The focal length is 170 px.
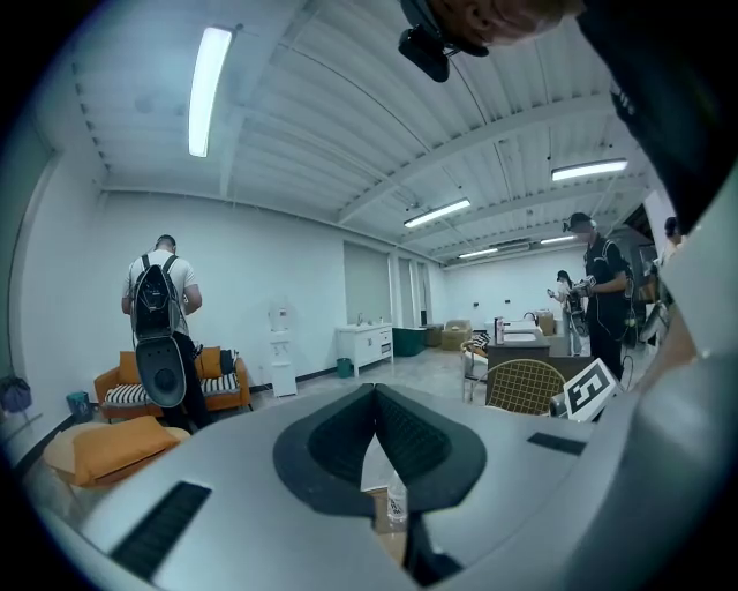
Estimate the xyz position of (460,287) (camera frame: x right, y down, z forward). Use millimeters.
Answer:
(2912, -278, 5414)

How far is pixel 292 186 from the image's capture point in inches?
83.43

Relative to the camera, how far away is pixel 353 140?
1.50m

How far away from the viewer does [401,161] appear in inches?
72.59

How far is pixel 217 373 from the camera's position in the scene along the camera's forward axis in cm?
154.3

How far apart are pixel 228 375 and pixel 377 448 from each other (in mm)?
1785

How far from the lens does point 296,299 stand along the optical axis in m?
2.57

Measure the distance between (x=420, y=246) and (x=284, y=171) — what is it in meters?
3.93

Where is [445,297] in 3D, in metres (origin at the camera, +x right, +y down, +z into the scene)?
(2.412, 0.028, 5.509)

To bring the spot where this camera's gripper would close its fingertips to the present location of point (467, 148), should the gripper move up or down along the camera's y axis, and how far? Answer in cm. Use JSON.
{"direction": "up", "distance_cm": 162.3}

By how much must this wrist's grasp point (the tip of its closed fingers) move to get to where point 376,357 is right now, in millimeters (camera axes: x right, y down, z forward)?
(65, 1026, 2890)

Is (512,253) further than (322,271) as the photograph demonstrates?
Yes

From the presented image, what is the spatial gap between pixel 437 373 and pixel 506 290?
158.28 inches

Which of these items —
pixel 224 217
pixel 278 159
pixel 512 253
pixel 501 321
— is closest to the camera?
pixel 501 321

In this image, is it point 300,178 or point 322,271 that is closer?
point 300,178

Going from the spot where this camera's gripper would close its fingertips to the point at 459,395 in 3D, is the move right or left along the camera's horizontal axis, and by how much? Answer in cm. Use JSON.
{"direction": "right", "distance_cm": 103.4}

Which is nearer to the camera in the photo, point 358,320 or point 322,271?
point 322,271

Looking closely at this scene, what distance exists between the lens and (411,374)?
2.64 metres

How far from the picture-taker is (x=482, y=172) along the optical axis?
1.93m

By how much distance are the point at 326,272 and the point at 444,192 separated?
241.1 centimetres

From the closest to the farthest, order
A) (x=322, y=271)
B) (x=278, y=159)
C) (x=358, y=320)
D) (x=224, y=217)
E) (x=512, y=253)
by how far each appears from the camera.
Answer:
(x=278, y=159) → (x=224, y=217) → (x=322, y=271) → (x=358, y=320) → (x=512, y=253)

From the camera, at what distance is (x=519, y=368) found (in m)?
0.84

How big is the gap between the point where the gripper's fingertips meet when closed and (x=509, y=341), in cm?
158.9

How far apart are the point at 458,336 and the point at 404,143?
3770mm

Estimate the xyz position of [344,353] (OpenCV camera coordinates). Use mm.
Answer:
(-476, 973, 2858)

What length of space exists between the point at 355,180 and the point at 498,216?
3.11 metres

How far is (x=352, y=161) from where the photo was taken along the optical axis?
1803 mm
